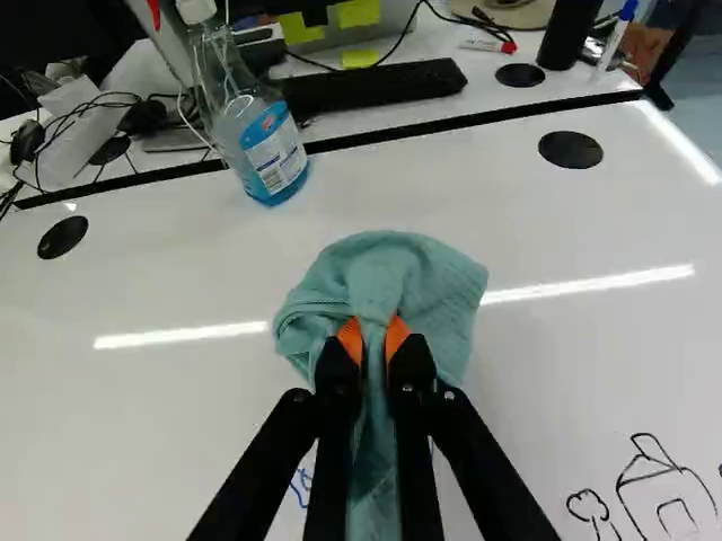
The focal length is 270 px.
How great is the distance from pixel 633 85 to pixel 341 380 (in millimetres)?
716

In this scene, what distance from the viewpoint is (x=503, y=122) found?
0.459 metres

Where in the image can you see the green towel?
(390, 265)

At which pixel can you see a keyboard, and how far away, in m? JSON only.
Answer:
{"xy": [378, 85], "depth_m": 0.504}

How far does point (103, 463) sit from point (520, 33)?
1023 mm

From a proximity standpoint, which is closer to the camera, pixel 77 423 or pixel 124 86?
pixel 77 423

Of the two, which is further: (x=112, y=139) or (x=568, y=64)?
(x=112, y=139)

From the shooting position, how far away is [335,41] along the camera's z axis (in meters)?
0.631

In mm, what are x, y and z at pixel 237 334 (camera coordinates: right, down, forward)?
(-159, 65, 321)

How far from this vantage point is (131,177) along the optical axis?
0.491m

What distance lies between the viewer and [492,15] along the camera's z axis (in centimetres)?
62.8

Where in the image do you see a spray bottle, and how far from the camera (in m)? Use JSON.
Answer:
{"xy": [269, 141], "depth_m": 0.350}

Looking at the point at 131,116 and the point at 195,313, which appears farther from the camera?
the point at 131,116

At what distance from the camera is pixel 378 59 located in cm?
58.8

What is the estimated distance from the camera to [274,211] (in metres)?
0.416

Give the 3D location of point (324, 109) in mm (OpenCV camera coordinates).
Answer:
(-89, -324, 510)

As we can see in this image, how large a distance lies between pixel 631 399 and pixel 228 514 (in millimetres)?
333

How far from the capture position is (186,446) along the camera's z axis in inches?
10.48

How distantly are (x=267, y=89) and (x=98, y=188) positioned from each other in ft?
1.384

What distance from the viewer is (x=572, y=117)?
0.447m
